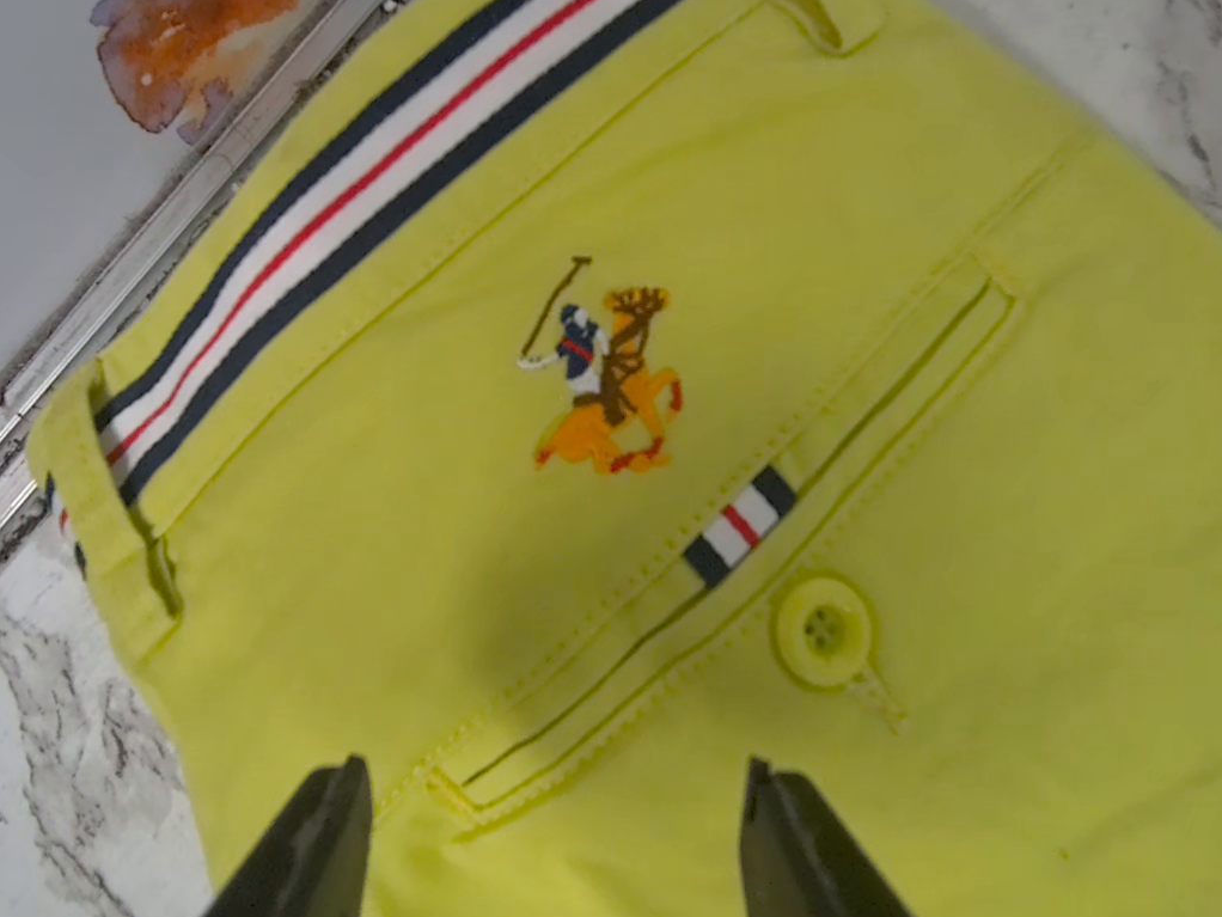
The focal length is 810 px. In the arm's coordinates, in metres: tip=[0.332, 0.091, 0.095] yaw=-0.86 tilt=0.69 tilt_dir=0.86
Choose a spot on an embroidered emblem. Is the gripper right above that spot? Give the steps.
Embroidered emblem: at (599, 373)
Spot straight below the gripper: (583, 707)
Offset right in the image ≈ 0.004 m
Offset up in the image ≈ 0.058 m
Image right, in the arm's axes = (cos(yaw), sin(yaw)) = (cos(-0.86), sin(-0.86)) = (0.652, -0.758)
Image up, in the arm's axes = (-sin(yaw), cos(yaw)) = (0.758, 0.652)
Move = offset right × image right + offset up × image up = 0.004 × (0.652, -0.758) + 0.058 × (0.758, 0.652) = (0.047, 0.035) m
Goal = tip + move = (0.332, 0.091) + (0.047, 0.035) = (0.379, 0.126) m
Length of the move = √(0.047² + 0.035²) = 0.059 m
Lined up (within 0.02 m)? 0.059 ≥ 0.02, so no
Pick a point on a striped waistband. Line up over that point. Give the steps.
Striped waistband: at (443, 112)
Spot straight below the gripper: (583, 707)
Offset right in the image ≈ -0.029 m
Offset up in the image ≈ 0.113 m
Image right, in the arm's axes = (cos(yaw), sin(yaw)) = (cos(-0.86), sin(-0.86)) = (0.652, -0.758)
Image up, in the arm's axes = (-sin(yaw), cos(yaw)) = (0.758, 0.652)
Move = offset right × image right + offset up × image up = -0.029 × (0.652, -0.758) + 0.113 × (0.758, 0.652) = (0.067, 0.096) m
Goal = tip + move = (0.332, 0.091) + (0.067, 0.096) = (0.399, 0.187) m
Length of the move = √(0.067² + 0.096²) = 0.117 m
Lined up already (within 0.02 m)? 0.117 ≥ 0.02, so no
